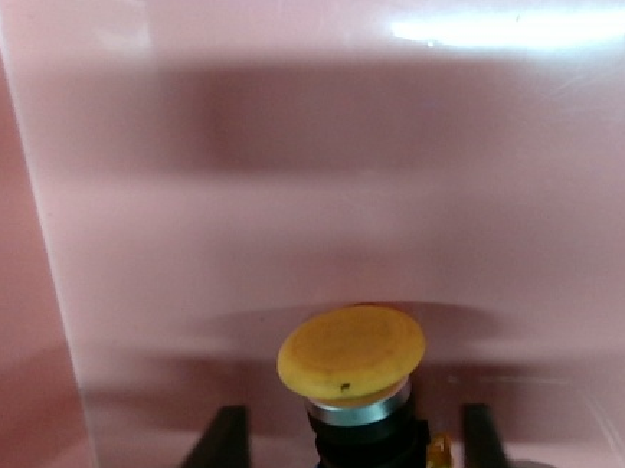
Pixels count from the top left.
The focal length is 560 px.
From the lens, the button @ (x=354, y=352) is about 150 mm away.
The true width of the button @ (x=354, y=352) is 41 mm.
